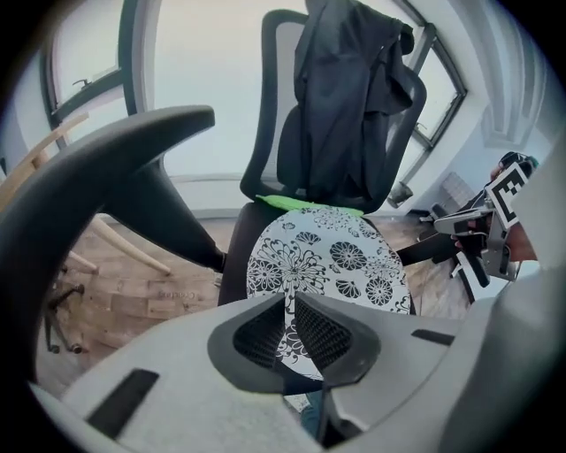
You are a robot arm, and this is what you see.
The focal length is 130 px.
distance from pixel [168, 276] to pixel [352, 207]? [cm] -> 91.8 centimeters or so.
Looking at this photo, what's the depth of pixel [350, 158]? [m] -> 0.304 meters, roughly.
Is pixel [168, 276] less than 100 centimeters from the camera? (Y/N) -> Y.
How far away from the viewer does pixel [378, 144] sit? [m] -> Maybe 0.279 meters.
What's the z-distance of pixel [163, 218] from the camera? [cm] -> Maybe 9.5 centimeters.
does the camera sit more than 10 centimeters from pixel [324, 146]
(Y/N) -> Y.
